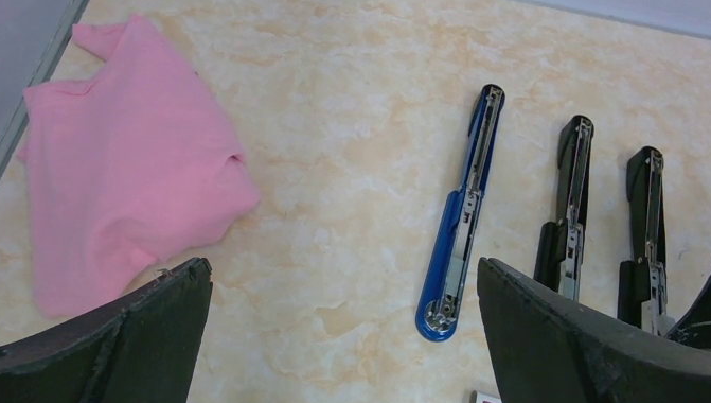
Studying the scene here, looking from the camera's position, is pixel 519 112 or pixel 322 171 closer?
pixel 322 171

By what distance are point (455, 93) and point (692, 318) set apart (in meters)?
0.317

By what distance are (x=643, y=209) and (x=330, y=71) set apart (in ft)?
1.198

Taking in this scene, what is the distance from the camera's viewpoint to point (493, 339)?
13.4 cm

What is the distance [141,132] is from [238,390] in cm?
22.7

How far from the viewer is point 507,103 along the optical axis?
0.543m

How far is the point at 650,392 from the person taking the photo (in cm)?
6.6

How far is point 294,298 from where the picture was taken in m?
0.404

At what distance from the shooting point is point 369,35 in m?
0.557

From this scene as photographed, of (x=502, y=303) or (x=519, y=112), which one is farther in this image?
(x=519, y=112)

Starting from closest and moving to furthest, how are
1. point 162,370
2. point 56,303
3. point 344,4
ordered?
point 162,370, point 56,303, point 344,4

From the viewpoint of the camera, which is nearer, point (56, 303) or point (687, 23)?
point (56, 303)

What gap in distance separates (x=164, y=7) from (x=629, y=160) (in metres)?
0.561

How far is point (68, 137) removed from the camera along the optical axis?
1.254 feet

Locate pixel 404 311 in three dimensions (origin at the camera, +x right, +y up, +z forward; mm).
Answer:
(44, -100, 415)

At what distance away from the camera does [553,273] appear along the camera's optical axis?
434 millimetres

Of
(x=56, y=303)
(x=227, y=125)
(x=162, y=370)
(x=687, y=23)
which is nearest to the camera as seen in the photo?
(x=162, y=370)

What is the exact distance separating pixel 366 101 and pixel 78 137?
0.935 ft

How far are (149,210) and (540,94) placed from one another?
1.495ft

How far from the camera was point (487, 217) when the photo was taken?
471 millimetres

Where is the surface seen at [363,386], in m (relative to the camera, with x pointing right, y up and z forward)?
(0.007, -0.155, 0.381)

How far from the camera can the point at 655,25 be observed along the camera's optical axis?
0.655 meters

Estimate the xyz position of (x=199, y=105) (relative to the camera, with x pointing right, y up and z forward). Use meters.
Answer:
(-0.142, 0.087, 0.415)
